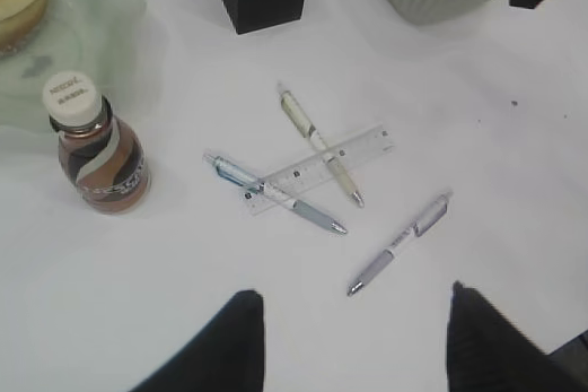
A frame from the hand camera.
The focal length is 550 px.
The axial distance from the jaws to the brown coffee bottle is 265 mm.
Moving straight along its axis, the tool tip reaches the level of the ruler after 423 mm.
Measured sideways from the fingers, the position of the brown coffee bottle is 175 mm left.
